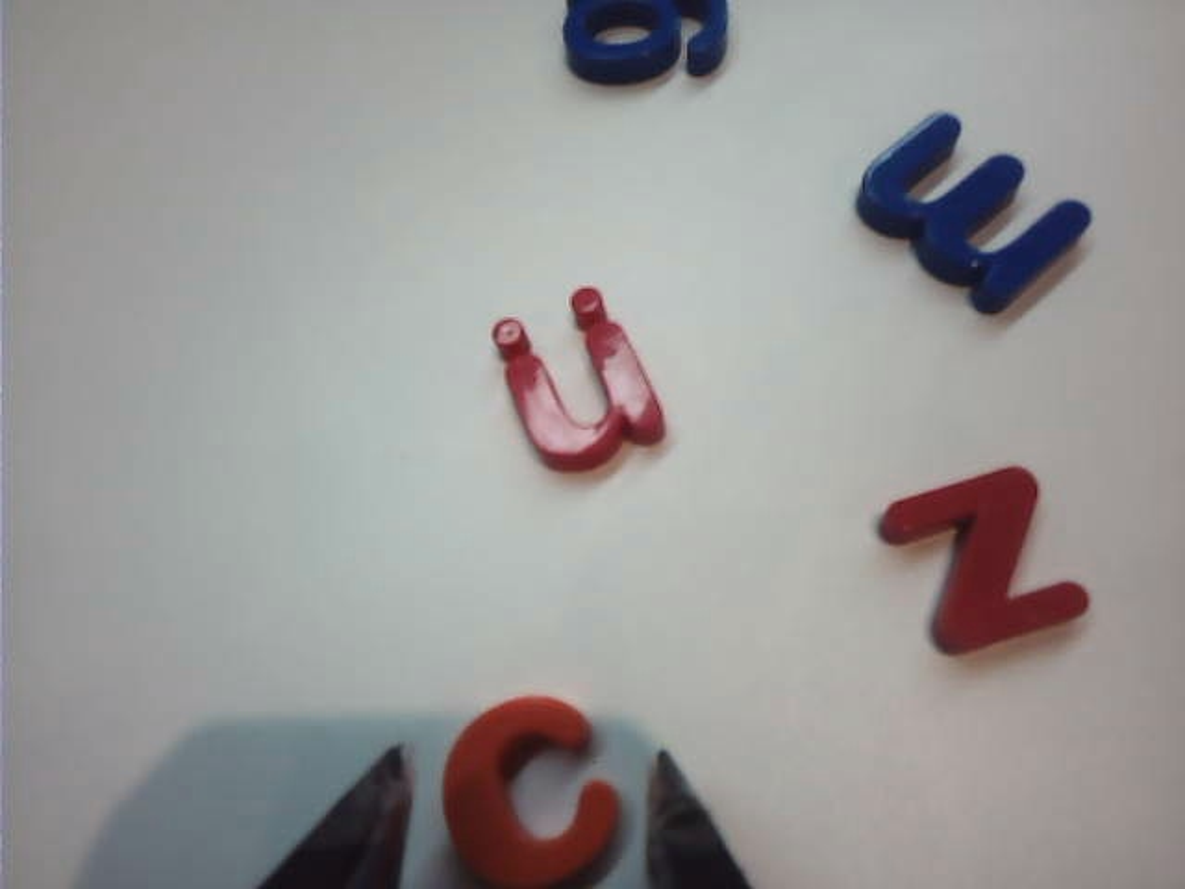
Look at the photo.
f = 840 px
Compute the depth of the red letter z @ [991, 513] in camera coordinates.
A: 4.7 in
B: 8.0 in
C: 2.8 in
A

